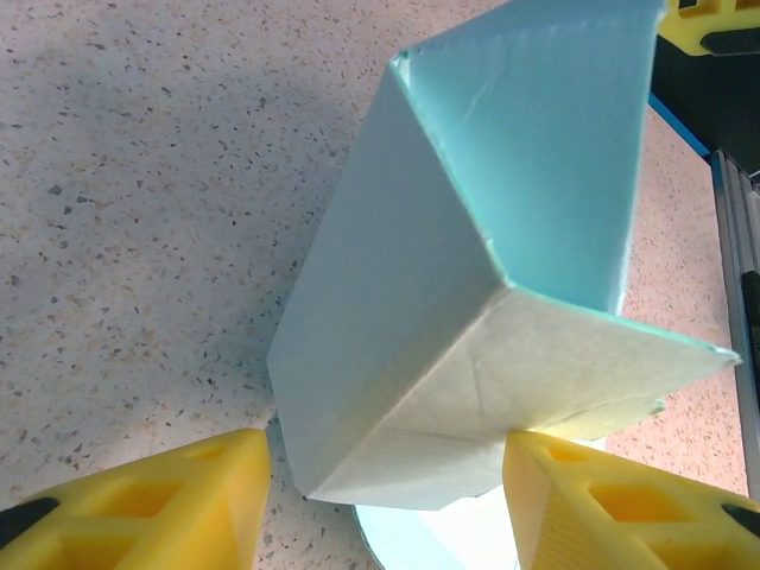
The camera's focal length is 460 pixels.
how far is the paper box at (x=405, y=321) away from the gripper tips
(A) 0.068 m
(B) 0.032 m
(B) 0.032 m
